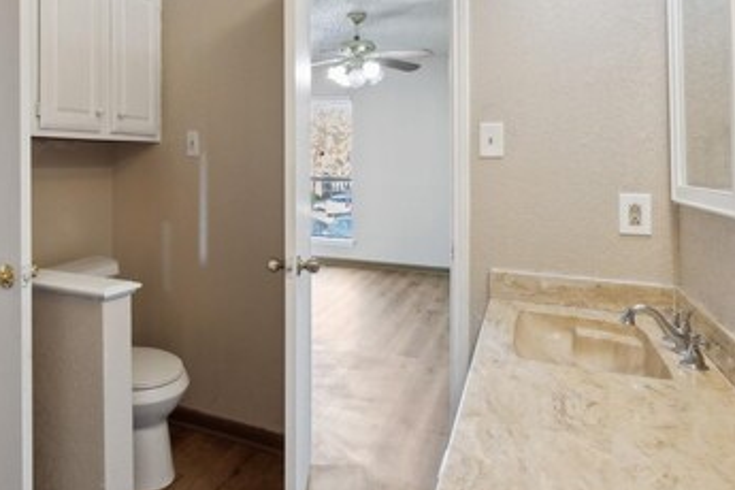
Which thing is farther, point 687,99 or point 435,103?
point 435,103

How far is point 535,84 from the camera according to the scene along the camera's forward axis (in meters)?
1.93

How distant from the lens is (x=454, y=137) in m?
2.02

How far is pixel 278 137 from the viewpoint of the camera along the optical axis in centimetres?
231

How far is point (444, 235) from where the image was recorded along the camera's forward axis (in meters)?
6.35

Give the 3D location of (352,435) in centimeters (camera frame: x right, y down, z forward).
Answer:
(-11, 87, 268)

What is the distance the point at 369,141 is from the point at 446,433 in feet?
14.1

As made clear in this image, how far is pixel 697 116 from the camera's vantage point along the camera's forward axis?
157 cm

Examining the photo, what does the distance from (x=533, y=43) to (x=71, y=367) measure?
1.85 m

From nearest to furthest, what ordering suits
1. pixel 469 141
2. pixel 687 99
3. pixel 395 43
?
pixel 687 99 → pixel 469 141 → pixel 395 43

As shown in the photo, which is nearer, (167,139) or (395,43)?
(167,139)

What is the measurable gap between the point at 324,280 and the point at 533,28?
14.8 ft

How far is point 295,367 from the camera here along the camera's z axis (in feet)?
5.71

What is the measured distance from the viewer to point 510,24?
192 cm

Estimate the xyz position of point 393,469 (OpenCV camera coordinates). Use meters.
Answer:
(0.07, 0.90, 2.41)

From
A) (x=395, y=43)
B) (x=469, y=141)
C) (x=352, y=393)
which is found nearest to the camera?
(x=469, y=141)

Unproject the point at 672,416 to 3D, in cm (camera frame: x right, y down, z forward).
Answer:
(55, 31, 120)

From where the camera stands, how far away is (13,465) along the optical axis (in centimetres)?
150

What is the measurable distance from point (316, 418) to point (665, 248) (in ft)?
5.68

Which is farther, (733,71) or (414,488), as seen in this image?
(414,488)

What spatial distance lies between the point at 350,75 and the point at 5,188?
11.5 ft

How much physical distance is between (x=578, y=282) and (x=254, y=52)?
5.06 ft

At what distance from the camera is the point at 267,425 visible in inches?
97.7
